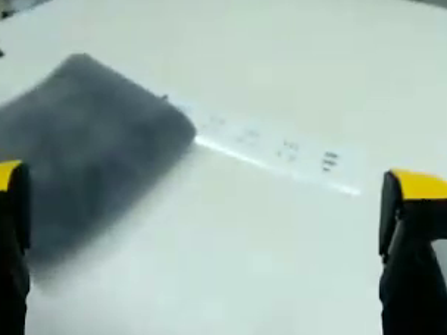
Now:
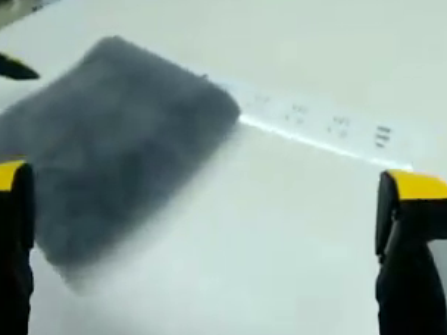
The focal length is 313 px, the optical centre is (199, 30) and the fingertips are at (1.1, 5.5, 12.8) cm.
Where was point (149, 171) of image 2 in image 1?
[109, 184]
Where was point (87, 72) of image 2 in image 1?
[55, 88]
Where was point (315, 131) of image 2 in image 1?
[266, 154]
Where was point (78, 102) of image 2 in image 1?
[47, 115]
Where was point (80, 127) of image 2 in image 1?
[47, 140]
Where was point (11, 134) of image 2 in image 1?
out of view
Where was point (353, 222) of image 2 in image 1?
[311, 243]
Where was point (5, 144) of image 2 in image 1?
out of view
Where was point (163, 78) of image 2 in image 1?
[126, 97]
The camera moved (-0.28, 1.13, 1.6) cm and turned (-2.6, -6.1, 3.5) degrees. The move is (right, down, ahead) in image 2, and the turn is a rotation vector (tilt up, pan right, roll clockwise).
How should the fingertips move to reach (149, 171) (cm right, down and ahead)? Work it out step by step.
Match in image 1: (109, 184)
Lens distortion: too large to triangulate
Estimated depth: about 20.8 cm
Right of the camera: about -3.6 cm
Down from the camera: about 10.2 cm
Offset = (right, down, depth) - fingertips = (-3.6, 10.2, 20.8) - (1.1, 5.5, 12.8) = (-4.7, 4.7, 8.0) cm
Between the fingers? no
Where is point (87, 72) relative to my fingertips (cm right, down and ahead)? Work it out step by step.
Match in image 1: (55, 88)
Lens distortion: too large to triangulate
Estimated depth: about 27.5 cm
Right of the camera: about -10.3 cm
Down from the camera: about 3.9 cm
Offset = (right, down, depth) - fingertips = (-10.3, 3.9, 27.5) - (1.1, 5.5, 12.8) = (-11.4, -1.6, 14.7) cm
Between the fingers? no
